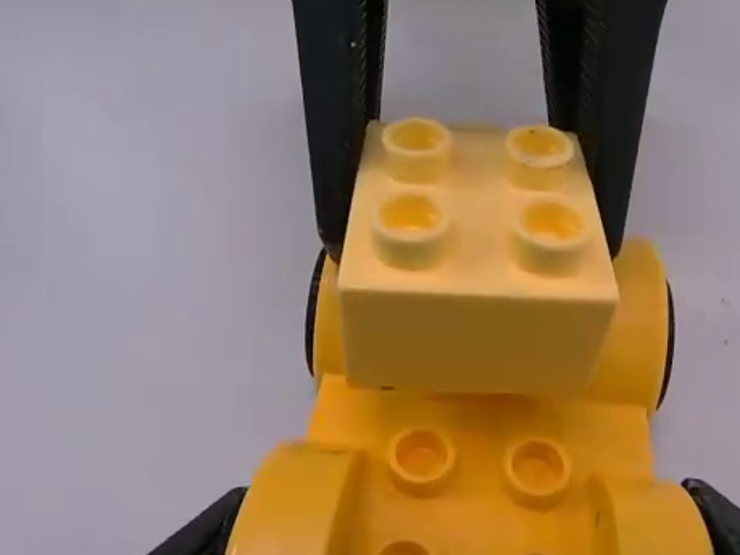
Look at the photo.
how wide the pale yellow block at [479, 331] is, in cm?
3.4
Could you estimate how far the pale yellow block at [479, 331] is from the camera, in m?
0.080
